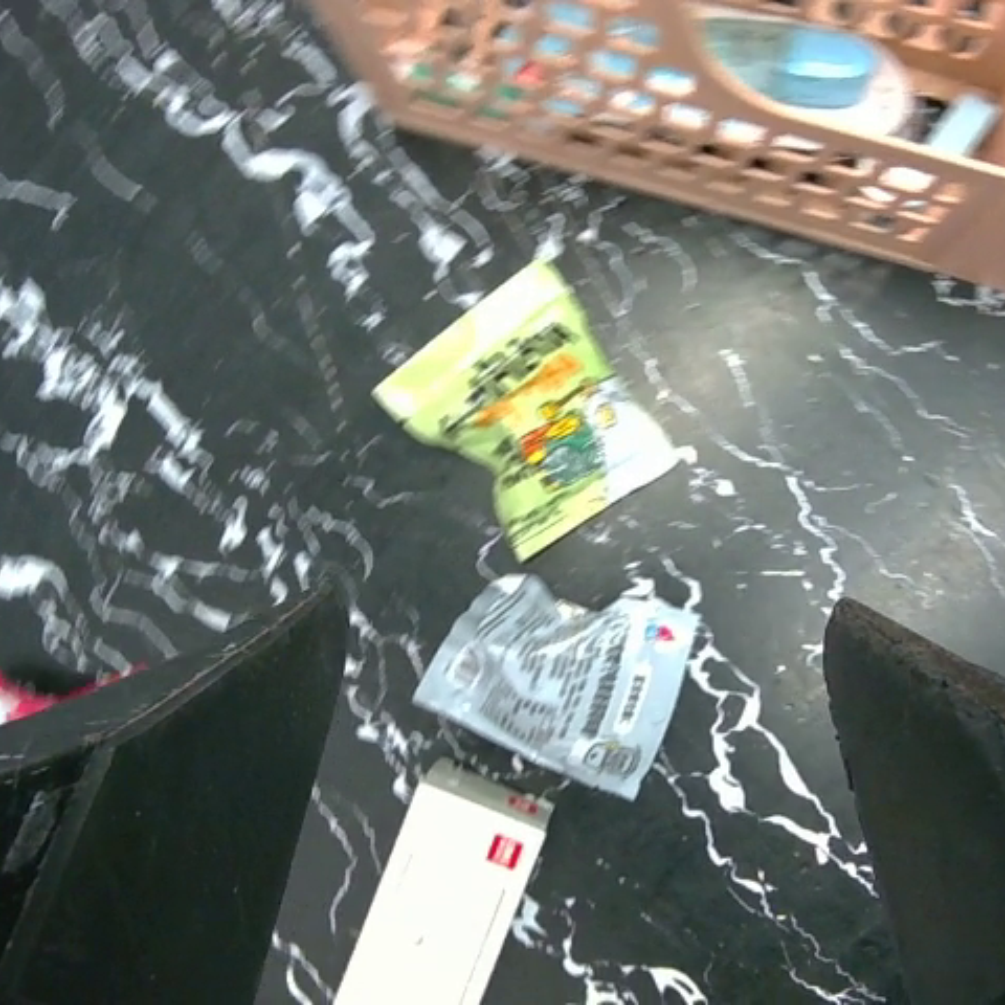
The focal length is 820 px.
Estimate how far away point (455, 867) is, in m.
0.325
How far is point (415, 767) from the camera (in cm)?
36.1
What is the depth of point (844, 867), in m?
0.352
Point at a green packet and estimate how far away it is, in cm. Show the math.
Pixel: (514, 388)
Edge pixels: (457, 322), (596, 513)
Size in pixels = sqrt((596 - 457)^2 + (513 - 322)^2) = 236 px
Physical size ≈ 9.9 cm
Distance from the camera = focal length * physical size / size in pixels = 820 * 9.9 / 236 = 34.4 cm
